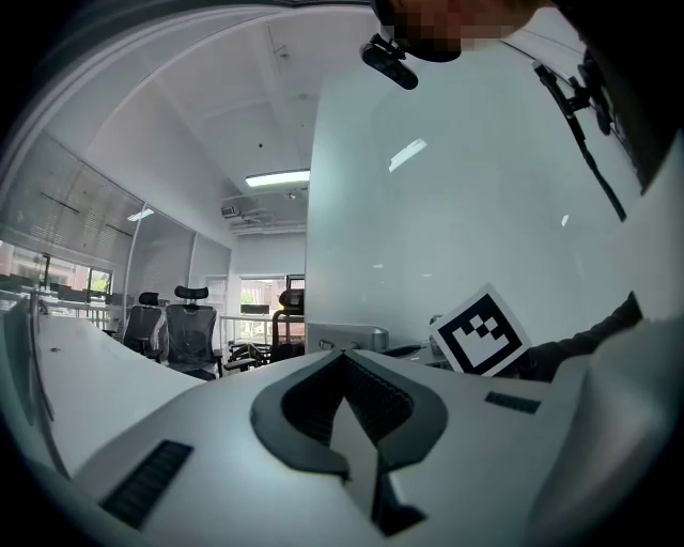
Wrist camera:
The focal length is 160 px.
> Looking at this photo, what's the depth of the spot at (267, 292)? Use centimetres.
Roughly 419.8 cm from the viewpoint.
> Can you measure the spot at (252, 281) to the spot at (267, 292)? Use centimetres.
About 55.5 cm apart.
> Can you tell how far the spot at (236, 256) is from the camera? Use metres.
The spot at (236, 256) sits about 4.143 m away.
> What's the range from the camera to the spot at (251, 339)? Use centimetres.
Its depth is about 368.9 cm.
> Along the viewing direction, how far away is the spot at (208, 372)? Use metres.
1.041 m from the camera.
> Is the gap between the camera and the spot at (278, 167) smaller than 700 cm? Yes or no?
yes
